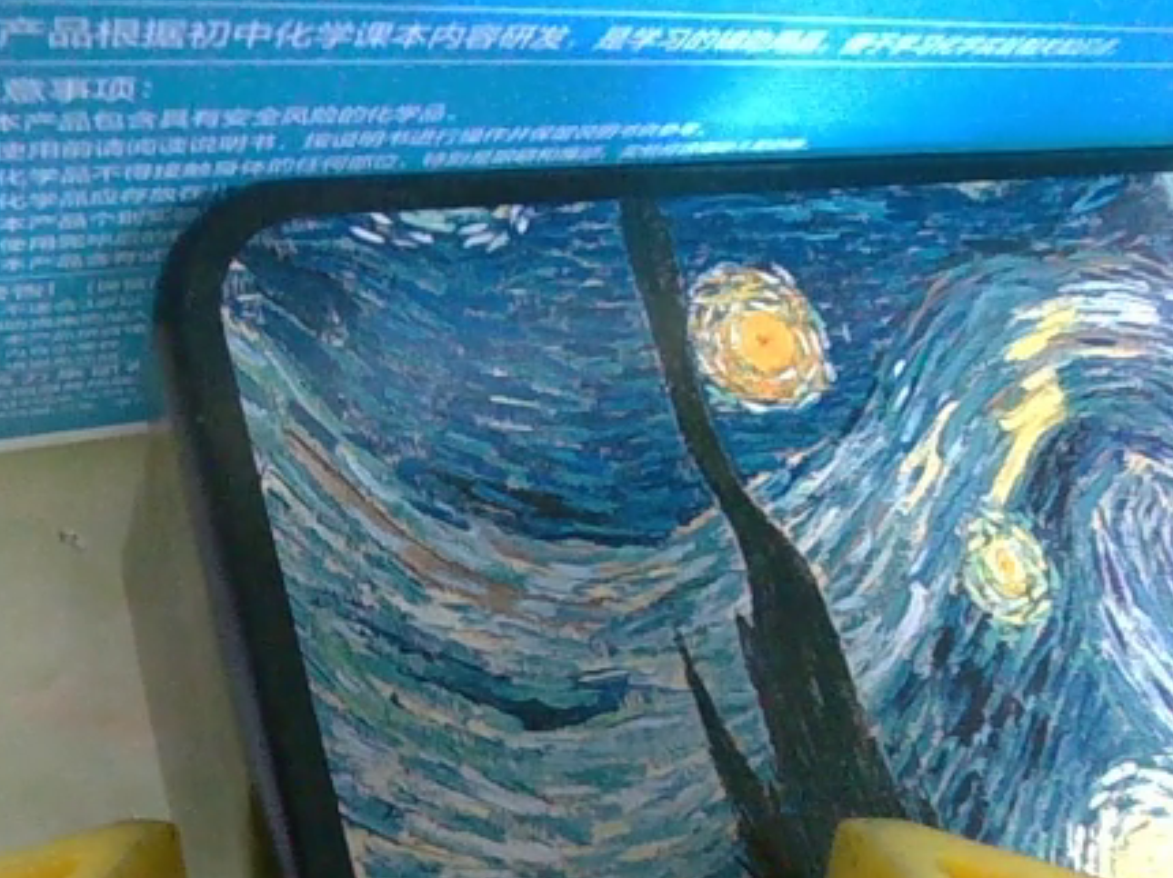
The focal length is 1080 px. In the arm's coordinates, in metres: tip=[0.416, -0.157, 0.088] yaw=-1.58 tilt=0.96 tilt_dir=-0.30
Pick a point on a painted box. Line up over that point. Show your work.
Painted box: pixel (519, 612)
Spot straight below the gripper: (503, 808)
Error right in the image ≈ -0.003 m
Error up in the image ≈ 0.015 m
Image right, in the arm's axes = (cos(yaw), sin(yaw)) = (cos(-1.58), sin(-1.58)) = (-0.009, -1.000)
Image up, in the arm's axes = (-sin(yaw), cos(yaw)) = (1.000, -0.009)
Move = error right × image right + error up × image up = -0.003 × (-0.009, -1.000) + 0.015 × (1.000, -0.009) = (0.015, 0.003) m
New position = tip + move = (0.416, -0.157) + (0.015, 0.003) = (0.431, -0.154) m
Length of the move = √(0.015² + 0.003²) = 0.015 m
Lined up before the move (within 0.02 m)? 0.015 < 0.02, so yes
